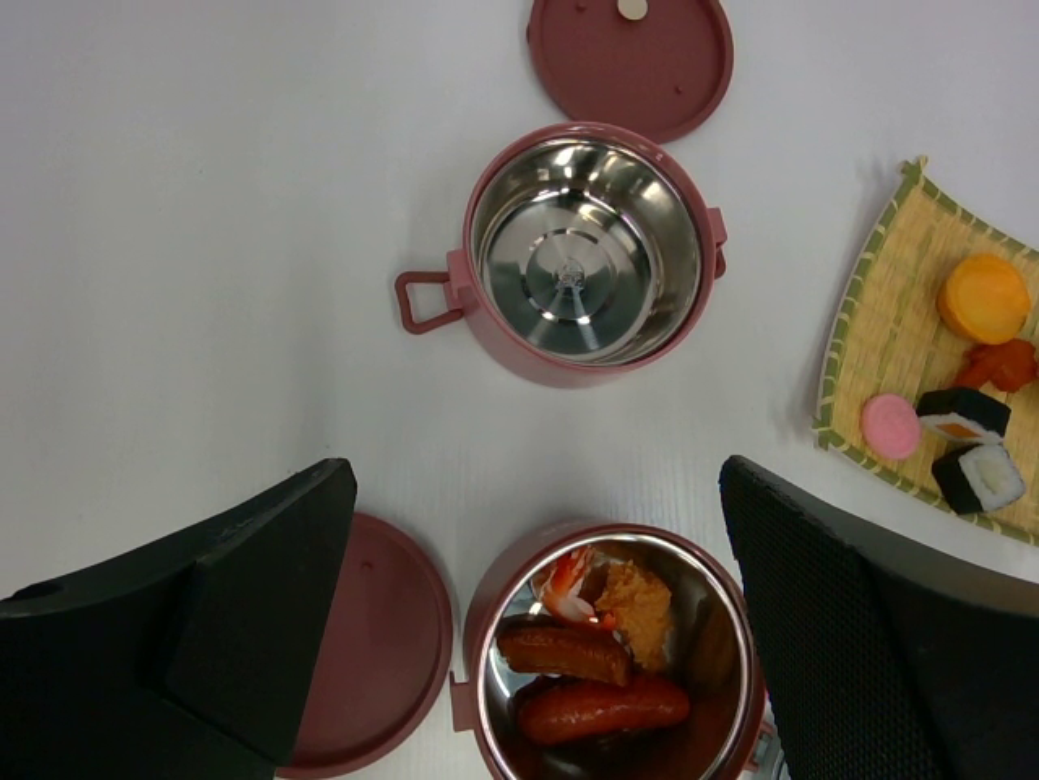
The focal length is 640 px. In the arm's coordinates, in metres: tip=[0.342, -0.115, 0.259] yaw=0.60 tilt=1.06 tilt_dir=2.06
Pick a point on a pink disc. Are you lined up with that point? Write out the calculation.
Pink disc: at (893, 431)
Going straight down, the gripper lands at: (461, 491)
Gap right in the image ≈ 0.286 m
Gap up in the image ≈ 0.039 m
Image right, in the arm's axes = (cos(yaw), sin(yaw)) = (cos(0.60), sin(0.60)) = (0.825, 0.565)
Image up, in the arm's axes = (-sin(yaw), cos(yaw)) = (-0.565, 0.825)
Move = gap right × image right + gap up × image up = 0.286 × (0.825, 0.565) + 0.039 × (-0.565, 0.825) = (0.214, 0.194) m
New position = tip + move = (0.342, -0.115) + (0.214, 0.194) = (0.556, 0.079) m
Length of the move = √(0.214² + 0.194²) = 0.289 m
Lined up (within 0.02 m)? 0.289 ≥ 0.02, so no
